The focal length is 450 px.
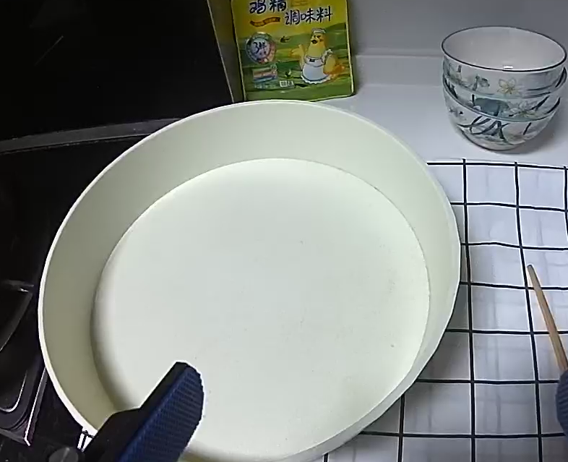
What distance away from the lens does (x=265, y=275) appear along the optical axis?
32.3 centimetres

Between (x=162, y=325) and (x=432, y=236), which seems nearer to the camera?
(x=432, y=236)

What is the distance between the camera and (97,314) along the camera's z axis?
32.7 centimetres

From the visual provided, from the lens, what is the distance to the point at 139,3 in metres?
0.387

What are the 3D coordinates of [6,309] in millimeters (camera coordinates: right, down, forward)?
(-241, 62, 320)

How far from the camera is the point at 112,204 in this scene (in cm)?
35.7

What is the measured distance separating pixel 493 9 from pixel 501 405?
39.0cm

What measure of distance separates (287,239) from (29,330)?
23.5cm

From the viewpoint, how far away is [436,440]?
24.6 cm

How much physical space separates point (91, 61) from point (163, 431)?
1.554 feet

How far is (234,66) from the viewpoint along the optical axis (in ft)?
1.509

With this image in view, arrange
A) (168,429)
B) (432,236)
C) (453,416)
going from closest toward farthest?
(168,429) < (453,416) < (432,236)

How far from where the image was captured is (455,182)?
1.176ft

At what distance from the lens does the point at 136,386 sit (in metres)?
0.285

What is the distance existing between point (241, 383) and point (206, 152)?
20.5 cm

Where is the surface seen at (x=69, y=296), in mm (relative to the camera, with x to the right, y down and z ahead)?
(-166, 47, 308)

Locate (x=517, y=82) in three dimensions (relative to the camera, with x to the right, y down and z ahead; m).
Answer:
(0.183, -0.124, 0.308)

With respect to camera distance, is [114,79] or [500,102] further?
[114,79]

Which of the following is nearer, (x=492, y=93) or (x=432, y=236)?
(x=432, y=236)

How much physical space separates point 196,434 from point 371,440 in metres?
0.112

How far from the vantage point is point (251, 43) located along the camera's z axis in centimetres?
45.5

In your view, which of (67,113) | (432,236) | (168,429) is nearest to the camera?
(168,429)

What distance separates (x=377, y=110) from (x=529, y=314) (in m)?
0.274
